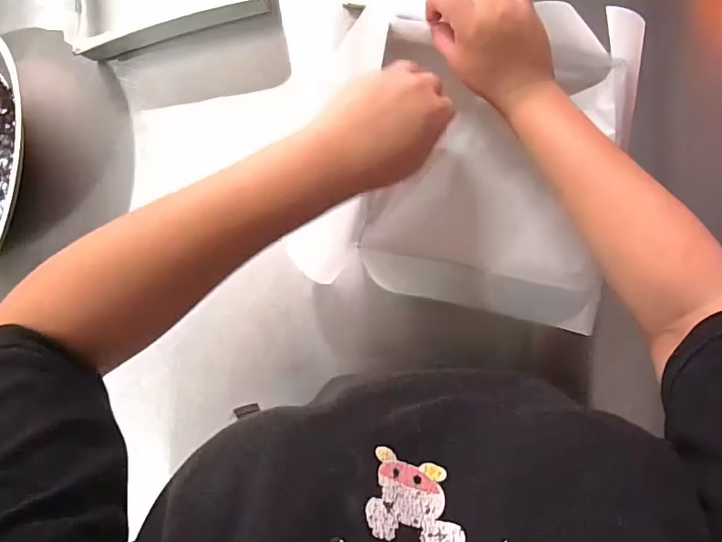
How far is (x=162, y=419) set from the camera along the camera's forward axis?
505 mm

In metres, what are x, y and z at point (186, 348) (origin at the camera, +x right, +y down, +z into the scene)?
(-0.166, 0.070, 0.509)

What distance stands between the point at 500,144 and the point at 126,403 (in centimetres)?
41.8

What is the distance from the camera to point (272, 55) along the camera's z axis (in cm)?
56.9

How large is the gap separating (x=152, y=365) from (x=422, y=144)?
0.33m

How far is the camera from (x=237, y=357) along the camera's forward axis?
51.8 cm

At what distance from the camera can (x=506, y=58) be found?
0.38 m

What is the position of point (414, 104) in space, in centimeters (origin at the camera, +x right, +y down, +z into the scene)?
(3.3, -10.5, 34.1)

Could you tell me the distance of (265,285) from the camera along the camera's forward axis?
0.52m

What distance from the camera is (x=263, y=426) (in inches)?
9.25

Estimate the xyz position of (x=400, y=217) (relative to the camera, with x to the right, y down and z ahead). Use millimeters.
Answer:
(32, -43, 447)

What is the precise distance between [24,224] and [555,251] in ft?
1.75

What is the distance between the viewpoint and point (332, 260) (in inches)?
17.50

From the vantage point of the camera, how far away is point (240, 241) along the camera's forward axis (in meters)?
0.31

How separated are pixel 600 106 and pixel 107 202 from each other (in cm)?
47.9

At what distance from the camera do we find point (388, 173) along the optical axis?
13.89 inches
